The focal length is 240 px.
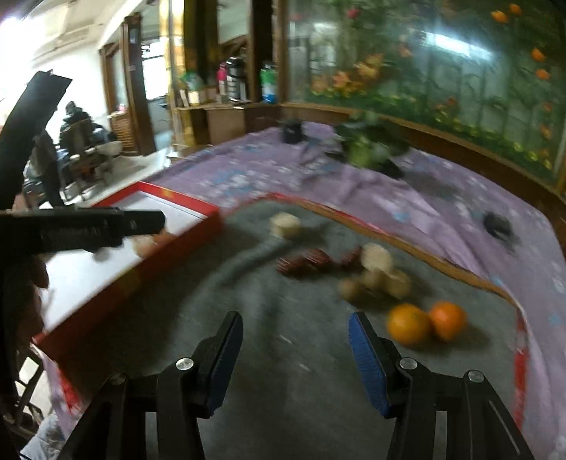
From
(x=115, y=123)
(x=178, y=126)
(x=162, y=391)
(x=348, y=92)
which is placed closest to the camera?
(x=162, y=391)

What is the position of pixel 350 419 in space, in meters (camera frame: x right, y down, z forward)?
(0.045, 0.127, 0.121)

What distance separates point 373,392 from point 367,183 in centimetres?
37.9

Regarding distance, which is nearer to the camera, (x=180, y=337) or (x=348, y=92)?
(x=180, y=337)

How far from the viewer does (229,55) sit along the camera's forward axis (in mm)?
1722

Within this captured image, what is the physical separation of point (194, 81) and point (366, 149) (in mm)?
1955

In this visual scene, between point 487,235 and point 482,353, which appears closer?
point 482,353

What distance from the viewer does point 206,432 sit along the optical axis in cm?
11.3

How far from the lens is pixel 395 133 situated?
0.384m

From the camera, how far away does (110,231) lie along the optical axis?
0.102 m

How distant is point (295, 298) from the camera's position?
8.24 inches

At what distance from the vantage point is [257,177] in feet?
1.415

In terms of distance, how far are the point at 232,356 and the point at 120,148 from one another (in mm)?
3587

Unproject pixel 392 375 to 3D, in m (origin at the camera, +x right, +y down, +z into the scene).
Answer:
(0.035, 0.046, 0.061)

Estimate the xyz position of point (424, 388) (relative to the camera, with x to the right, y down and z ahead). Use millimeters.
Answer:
(43, 47, 51)

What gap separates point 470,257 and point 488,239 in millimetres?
105

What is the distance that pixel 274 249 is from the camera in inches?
10.17

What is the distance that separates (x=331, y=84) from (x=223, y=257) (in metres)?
1.418

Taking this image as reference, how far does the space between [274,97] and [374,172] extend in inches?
53.31

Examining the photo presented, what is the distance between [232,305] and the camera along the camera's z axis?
0.202 m

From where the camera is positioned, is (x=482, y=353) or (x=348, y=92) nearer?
(x=482, y=353)

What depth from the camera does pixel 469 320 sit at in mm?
170

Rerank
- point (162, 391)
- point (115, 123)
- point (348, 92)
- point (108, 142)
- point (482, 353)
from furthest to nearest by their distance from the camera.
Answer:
point (115, 123), point (108, 142), point (348, 92), point (482, 353), point (162, 391)
